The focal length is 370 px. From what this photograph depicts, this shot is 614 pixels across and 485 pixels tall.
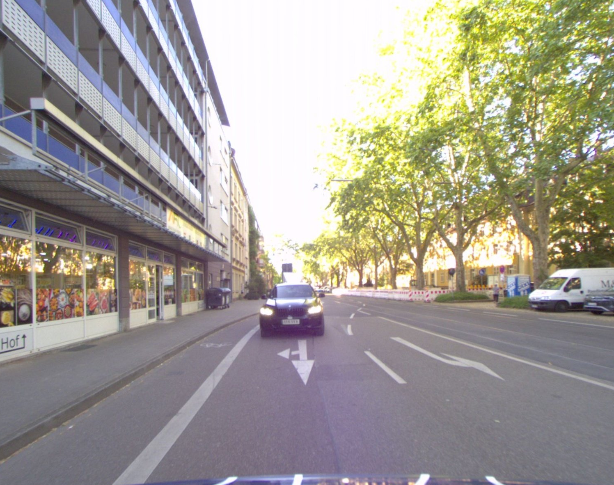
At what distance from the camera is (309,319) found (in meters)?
11.1

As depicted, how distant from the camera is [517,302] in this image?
23550 millimetres

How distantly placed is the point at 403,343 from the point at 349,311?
12371 millimetres

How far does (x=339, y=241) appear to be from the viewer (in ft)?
223

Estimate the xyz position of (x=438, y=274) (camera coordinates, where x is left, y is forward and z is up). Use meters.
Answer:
(-23.45, 66.85, -5.91)

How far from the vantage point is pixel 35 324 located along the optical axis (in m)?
7.45

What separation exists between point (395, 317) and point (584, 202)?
21939 millimetres

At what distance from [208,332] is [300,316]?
12.1ft

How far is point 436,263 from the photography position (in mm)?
67575

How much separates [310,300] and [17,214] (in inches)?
304

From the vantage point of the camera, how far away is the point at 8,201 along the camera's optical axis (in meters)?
6.82

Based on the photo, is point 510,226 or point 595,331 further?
point 510,226

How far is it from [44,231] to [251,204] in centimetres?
4905

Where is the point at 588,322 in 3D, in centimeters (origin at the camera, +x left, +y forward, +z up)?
(-1181, 1564, -340)

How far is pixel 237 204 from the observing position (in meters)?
42.8

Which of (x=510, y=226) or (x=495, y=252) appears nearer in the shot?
(x=510, y=226)

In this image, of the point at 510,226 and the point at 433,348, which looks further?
the point at 510,226

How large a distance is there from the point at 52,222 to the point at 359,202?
31129 mm

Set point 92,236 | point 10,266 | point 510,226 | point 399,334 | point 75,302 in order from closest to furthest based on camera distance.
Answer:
point 75,302
point 92,236
point 399,334
point 10,266
point 510,226

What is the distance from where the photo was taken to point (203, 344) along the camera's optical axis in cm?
1105

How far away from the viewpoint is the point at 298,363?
308 inches

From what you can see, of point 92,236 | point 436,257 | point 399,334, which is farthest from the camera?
point 436,257

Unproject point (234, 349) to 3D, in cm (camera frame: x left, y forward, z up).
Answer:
(201, 998, -297)
